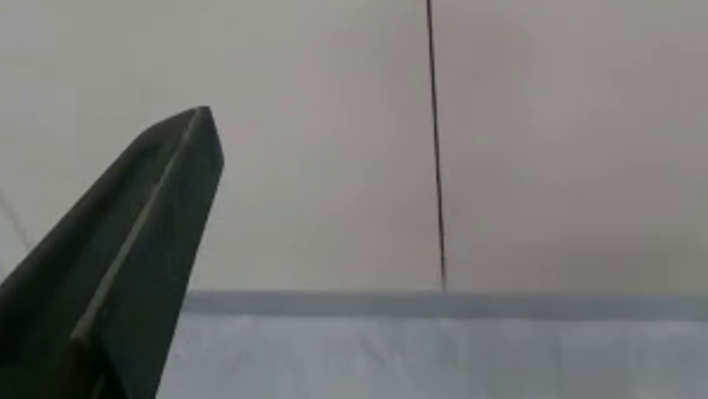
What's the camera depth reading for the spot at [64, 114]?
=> roughly 25.8 in
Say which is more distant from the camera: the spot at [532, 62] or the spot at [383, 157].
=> the spot at [383, 157]
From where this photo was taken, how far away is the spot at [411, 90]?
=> roughly 23.7 in
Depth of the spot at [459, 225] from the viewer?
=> roughly 28.3 in
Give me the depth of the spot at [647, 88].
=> roughly 22.7 in
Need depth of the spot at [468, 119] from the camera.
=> roughly 24.3 in
